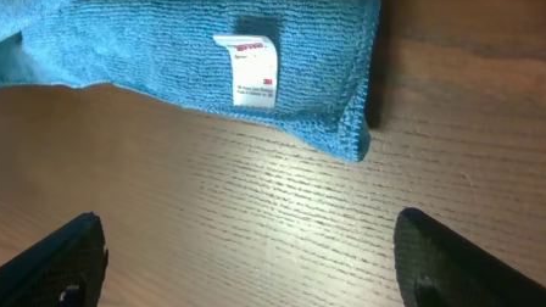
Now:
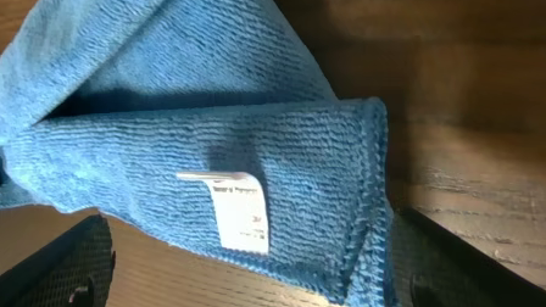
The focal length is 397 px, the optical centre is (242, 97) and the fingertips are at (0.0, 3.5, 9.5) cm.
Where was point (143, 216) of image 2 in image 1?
[163, 82]
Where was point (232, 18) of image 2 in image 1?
out of view
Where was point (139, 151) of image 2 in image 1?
[172, 23]
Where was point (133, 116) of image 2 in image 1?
out of view
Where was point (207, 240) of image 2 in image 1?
[221, 101]
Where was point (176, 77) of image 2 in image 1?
out of view
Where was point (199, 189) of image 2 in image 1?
[221, 57]
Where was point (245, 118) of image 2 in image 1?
[271, 0]
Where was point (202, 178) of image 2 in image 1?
[229, 45]
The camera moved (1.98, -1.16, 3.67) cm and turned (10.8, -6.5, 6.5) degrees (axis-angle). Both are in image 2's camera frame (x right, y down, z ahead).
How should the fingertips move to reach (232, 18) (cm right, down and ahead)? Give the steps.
In image 1: out of view, so can't triangulate
Estimated depth ~ 12.5 cm
Right of the camera = (x - centre x) * depth / focal length = (232 - 242) * 12.5 / 397 = -0.3 cm
Down from the camera = (y - centre y) * depth / focal length = (18 - 97) * 12.5 / 397 = -2.5 cm
From the fingertips = (right, down, depth) - fingertips = (-0.3, -2.5, 12.5) - (0.0, 3.5, 9.5) = (-0.3, -6.0, 3.0) cm
Is that point where the fingertips would close? no
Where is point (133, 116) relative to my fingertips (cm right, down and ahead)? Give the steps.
In image 1: out of view, so can't triangulate
Estimated depth ~ 14.4 cm
Right of the camera = (x - centre x) * depth / focal length = (133 - 242) * 14.4 / 397 = -4.0 cm
Down from the camera = (y - centre y) * depth / focal length = (116 - 97) * 14.4 / 397 = 0.7 cm
From the fingertips = (right, down, depth) - fingertips = (-4.0, 0.7, 14.4) - (0.0, 3.5, 9.5) = (-4.0, -2.8, 4.9) cm
Is that point where the fingertips would close? no
